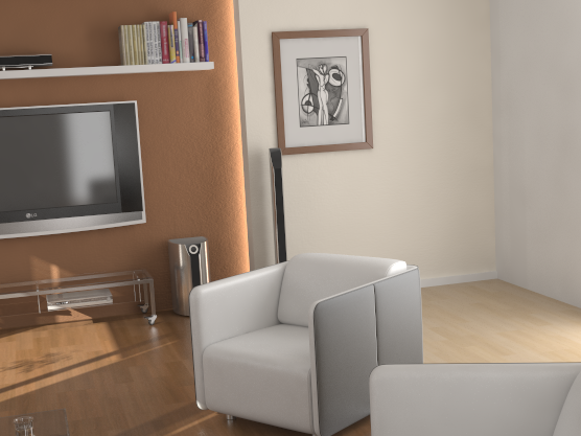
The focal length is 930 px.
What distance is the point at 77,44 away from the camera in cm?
654

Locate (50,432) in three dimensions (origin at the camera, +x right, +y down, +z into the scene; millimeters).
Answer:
(-930, 831, 3589)

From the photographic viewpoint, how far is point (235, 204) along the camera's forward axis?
6987mm

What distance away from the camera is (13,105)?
646 centimetres

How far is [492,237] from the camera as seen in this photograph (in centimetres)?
735

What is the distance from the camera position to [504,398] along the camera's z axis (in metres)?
2.93

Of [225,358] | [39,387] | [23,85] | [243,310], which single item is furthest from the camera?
[23,85]

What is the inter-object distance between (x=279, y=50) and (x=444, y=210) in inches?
70.7

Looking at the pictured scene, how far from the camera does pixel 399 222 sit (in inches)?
280

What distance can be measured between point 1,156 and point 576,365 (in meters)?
4.62

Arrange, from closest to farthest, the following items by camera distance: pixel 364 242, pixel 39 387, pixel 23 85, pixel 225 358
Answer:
1. pixel 225 358
2. pixel 39 387
3. pixel 23 85
4. pixel 364 242

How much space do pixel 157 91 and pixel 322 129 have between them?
1.23 m

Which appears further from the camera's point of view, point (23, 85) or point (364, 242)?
point (364, 242)

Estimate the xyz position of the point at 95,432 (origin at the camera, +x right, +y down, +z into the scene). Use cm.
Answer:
(-93, 102, 442)

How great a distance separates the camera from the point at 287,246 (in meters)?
6.88

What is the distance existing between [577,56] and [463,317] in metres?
1.87

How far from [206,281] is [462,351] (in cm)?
206

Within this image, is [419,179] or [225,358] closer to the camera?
[225,358]

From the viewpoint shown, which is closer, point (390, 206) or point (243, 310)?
point (243, 310)

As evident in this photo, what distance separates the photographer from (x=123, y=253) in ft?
22.3

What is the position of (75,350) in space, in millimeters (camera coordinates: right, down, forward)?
(-1369, 847, 5905)

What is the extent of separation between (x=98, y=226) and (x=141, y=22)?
1.49 meters

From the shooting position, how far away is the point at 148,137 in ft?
22.1
